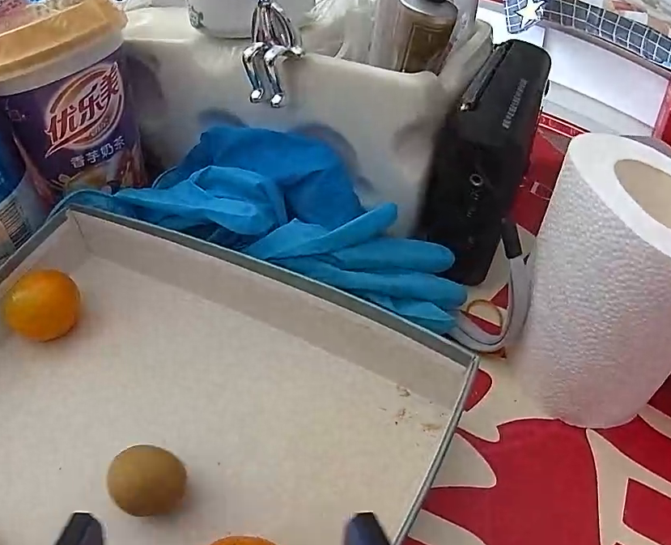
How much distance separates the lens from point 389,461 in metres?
0.176

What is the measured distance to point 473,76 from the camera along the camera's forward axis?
231mm

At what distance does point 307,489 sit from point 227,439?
0.122 feet

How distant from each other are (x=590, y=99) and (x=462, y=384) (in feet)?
5.027

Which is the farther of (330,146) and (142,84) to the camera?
(142,84)

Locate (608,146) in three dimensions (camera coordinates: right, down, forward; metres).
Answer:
(0.107, -0.054, 0.171)

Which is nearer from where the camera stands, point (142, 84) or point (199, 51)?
point (199, 51)

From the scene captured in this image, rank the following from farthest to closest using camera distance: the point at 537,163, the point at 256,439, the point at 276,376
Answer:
the point at 537,163 → the point at 276,376 → the point at 256,439

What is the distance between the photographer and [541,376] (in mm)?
190

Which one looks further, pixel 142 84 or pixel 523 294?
pixel 142 84

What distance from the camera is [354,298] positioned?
0.608ft

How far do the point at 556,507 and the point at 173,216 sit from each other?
20.6 cm

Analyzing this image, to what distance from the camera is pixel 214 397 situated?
192 millimetres

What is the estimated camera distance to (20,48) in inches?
6.91

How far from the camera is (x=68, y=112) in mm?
206

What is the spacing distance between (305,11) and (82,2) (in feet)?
0.324

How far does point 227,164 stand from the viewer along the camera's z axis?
0.768 ft

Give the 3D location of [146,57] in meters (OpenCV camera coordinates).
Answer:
(-0.091, -0.120, 0.237)

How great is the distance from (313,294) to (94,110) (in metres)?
0.139

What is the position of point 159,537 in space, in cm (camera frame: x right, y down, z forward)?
(-6.0, 9.2, 15.0)

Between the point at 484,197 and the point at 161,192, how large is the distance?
14.3cm

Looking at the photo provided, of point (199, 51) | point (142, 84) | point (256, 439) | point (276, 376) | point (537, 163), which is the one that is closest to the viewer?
point (256, 439)

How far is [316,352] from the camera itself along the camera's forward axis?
20.8 centimetres
